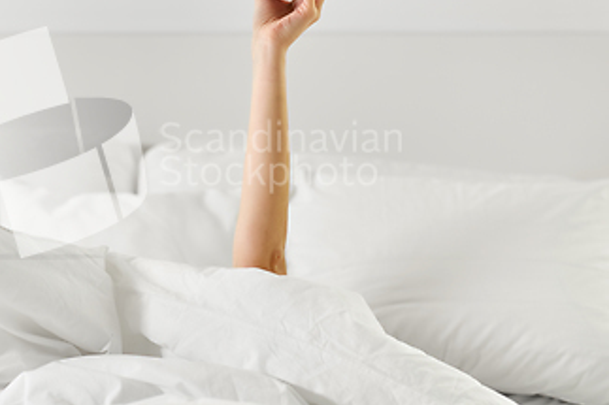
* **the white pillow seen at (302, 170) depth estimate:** 1.75 m
